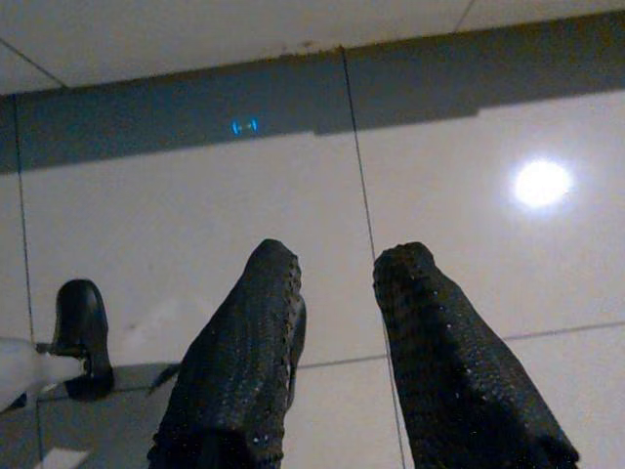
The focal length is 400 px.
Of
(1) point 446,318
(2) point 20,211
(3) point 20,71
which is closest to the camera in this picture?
(1) point 446,318

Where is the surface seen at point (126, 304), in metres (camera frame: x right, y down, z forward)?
(-0.294, 0.119, 0.615)

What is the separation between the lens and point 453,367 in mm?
62

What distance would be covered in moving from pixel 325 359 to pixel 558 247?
414 mm

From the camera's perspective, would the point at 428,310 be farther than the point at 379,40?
No

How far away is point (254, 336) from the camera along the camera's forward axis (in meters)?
0.065

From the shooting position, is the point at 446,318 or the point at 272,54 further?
the point at 272,54

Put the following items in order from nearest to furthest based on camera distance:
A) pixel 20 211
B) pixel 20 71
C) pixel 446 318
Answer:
pixel 446 318
pixel 20 71
pixel 20 211

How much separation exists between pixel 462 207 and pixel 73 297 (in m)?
0.656

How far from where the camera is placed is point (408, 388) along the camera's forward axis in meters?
0.073

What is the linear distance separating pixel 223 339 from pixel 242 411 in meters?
0.012

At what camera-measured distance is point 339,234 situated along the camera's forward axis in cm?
63.4

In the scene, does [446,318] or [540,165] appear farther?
[540,165]

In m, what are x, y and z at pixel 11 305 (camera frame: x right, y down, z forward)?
(-0.482, 0.122, 0.622)

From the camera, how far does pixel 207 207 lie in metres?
0.642

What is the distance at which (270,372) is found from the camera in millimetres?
62

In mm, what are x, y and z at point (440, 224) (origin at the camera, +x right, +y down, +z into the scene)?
(209, -8, 633)

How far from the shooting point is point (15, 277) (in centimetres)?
62.8

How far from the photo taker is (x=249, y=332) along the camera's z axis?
66 mm

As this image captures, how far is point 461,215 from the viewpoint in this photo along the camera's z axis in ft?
2.080

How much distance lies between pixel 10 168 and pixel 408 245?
2.581ft

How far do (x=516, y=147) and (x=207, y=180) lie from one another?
51.4 cm

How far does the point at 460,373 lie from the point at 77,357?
680mm
